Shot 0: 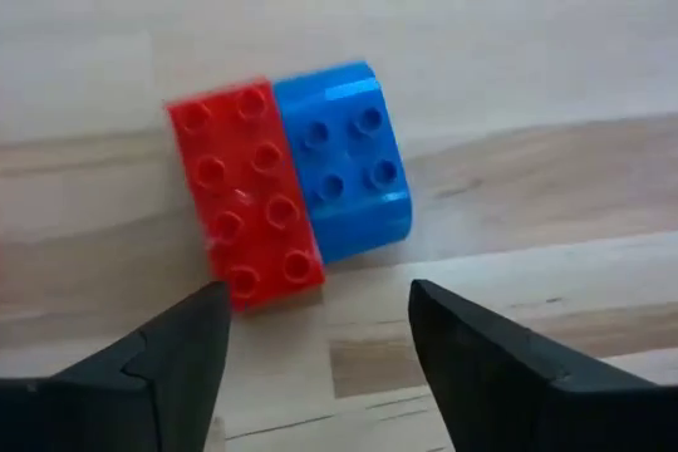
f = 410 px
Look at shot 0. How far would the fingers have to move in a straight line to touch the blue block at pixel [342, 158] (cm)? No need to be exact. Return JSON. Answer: {"answer_cm": 4}
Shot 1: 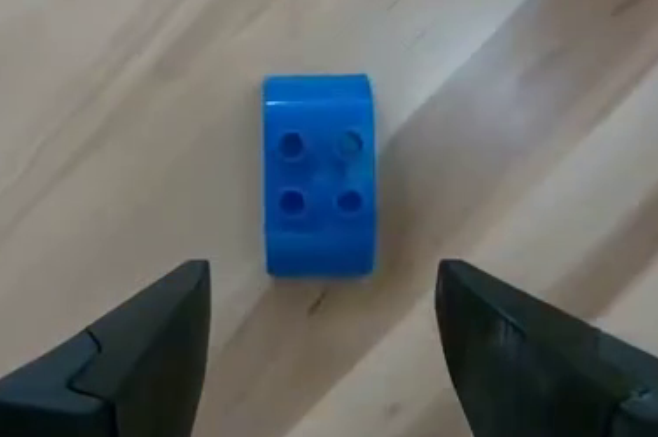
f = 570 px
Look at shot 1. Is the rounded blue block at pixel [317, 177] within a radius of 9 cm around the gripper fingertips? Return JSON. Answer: {"answer": true}
